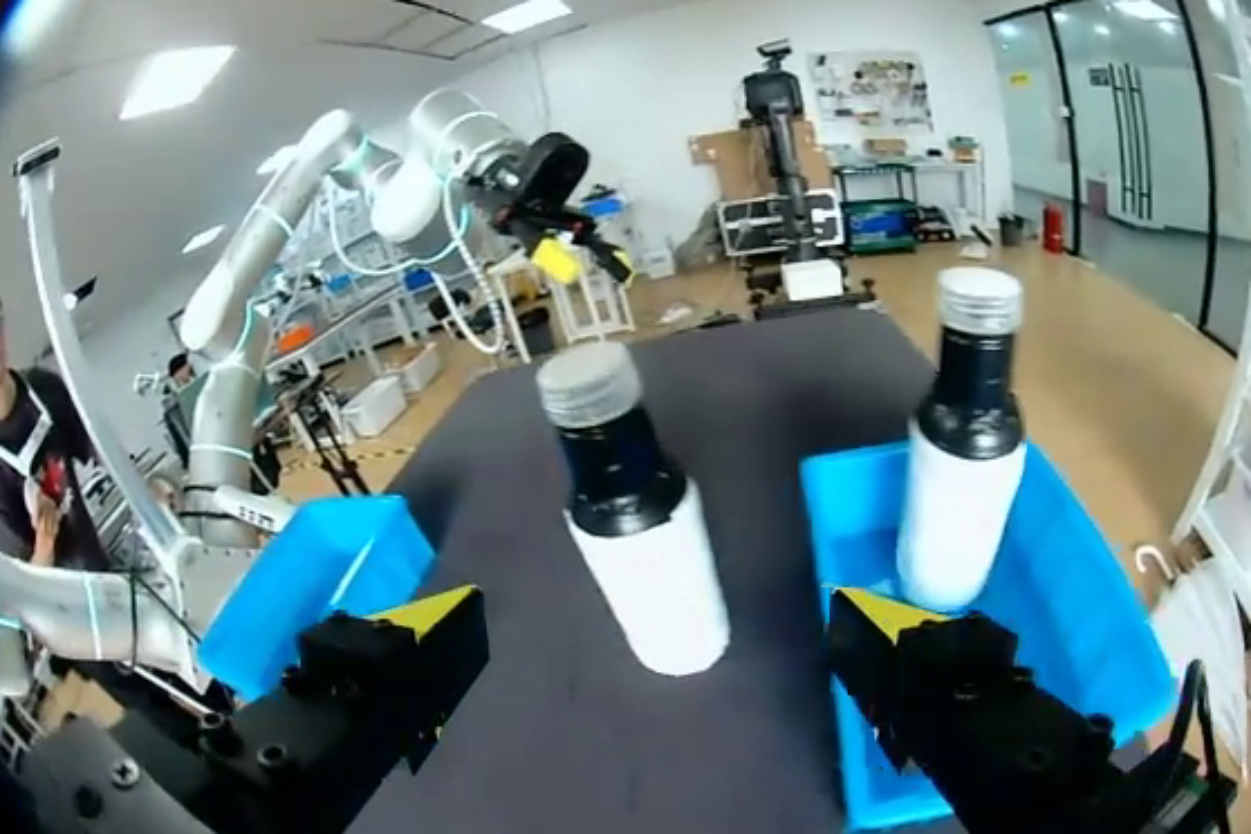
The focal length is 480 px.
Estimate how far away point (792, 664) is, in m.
0.256
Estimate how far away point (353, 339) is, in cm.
425.7
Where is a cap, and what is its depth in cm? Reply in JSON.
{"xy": [592, 386], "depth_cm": 17.7}
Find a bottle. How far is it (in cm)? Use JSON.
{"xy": [965, 431], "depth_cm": 19.2}
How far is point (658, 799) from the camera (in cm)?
19.9
